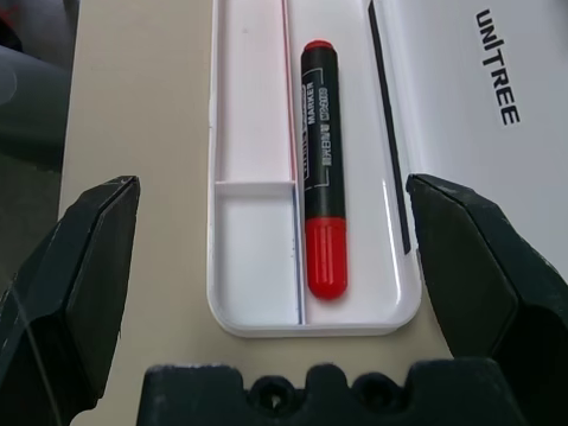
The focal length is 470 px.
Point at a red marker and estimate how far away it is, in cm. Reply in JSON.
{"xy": [323, 190], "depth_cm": 20.2}
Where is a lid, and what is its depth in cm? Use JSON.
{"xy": [499, 18], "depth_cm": 18.5}
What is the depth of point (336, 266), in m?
0.192
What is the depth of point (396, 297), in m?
0.192
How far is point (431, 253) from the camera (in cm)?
10.6
